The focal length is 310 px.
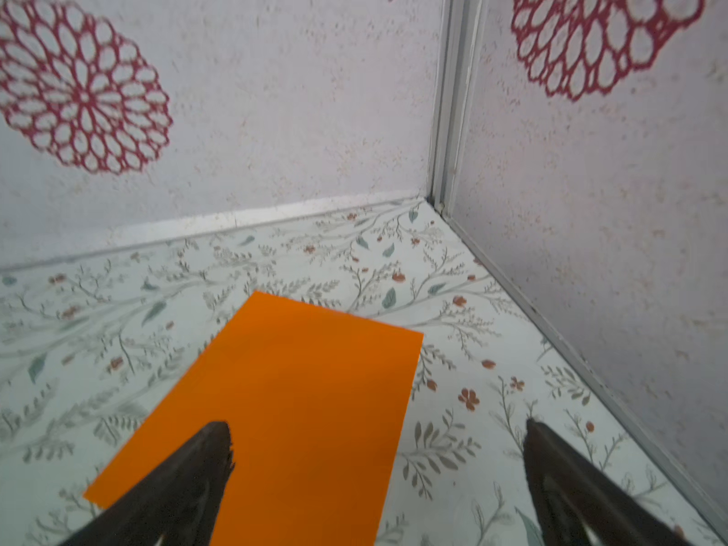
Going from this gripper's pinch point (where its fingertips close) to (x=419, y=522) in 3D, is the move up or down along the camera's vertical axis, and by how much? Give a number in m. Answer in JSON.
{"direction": "down", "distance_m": 0.100}

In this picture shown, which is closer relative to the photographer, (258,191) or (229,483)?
(229,483)

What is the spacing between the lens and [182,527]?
80 mm

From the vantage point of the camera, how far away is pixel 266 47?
1.238ft

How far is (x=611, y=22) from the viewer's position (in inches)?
9.41

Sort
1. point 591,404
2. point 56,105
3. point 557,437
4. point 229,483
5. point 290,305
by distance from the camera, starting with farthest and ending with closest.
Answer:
point 56,105 > point 290,305 > point 591,404 > point 229,483 > point 557,437

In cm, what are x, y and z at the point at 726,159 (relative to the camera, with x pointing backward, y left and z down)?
(-18.9, -24.1, -7.1)

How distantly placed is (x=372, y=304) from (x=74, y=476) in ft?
0.848

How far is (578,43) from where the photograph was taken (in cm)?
26.8

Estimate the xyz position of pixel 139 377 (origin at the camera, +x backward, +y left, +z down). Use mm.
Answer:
(-283, 199, 86)

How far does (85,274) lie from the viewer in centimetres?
39.0

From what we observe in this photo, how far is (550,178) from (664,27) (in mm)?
137

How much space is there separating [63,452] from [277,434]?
0.517ft

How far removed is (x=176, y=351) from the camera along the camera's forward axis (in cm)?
30.2

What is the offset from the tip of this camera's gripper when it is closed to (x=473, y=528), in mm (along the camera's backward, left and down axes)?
(-97, -66, 102)

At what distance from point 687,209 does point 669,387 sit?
5.50 inches

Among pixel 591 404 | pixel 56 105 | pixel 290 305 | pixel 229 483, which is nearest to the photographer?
pixel 229 483

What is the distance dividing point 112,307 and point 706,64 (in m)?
0.552

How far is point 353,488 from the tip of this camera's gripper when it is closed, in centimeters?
14.8

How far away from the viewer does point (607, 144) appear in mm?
260

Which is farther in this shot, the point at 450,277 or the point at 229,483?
the point at 450,277

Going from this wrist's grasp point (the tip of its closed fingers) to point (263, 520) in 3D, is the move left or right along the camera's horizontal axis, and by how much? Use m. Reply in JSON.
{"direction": "left", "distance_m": 0.067}

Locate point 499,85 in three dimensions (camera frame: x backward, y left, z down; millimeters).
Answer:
(-372, -172, -221)

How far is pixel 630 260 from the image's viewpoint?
0.849 ft

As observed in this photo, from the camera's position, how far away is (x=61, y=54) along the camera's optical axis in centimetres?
33.9

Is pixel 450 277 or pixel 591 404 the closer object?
pixel 591 404

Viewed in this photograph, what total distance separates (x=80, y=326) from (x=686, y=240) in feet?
1.806
